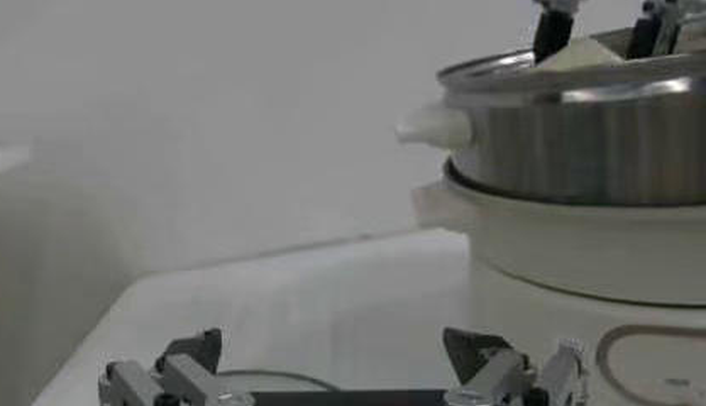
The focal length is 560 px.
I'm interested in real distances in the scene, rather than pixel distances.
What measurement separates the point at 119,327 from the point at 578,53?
1.720ft

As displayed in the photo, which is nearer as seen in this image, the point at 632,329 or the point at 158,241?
the point at 632,329

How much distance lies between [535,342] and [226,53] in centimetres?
50.8

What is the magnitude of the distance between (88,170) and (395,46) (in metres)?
0.432

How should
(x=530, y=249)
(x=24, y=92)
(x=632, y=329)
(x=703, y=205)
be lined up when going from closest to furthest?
(x=703, y=205) < (x=632, y=329) < (x=530, y=249) < (x=24, y=92)

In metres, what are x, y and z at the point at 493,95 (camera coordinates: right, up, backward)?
(0.082, 0.063, -0.336)

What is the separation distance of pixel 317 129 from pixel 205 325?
288mm

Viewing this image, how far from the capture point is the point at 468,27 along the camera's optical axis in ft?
2.289

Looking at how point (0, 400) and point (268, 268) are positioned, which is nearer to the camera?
point (268, 268)

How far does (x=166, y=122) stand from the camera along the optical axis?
706 mm

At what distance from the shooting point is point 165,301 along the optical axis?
654mm

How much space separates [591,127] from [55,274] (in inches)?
28.46

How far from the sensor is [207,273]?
72.9 cm

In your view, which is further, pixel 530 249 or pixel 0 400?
pixel 0 400

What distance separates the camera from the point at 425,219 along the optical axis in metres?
0.404

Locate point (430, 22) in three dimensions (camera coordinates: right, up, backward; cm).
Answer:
(9.3, 22.1, -69.3)

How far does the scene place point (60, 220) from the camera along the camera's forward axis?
2.398 feet

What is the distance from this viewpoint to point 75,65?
68.1 cm

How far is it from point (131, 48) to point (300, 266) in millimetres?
348

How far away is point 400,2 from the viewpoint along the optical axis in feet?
2.249

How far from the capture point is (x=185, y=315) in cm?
60.7

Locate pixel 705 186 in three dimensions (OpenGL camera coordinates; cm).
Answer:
(16.7, 0.8, -27.9)

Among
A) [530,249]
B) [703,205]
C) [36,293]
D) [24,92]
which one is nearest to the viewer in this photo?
[703,205]
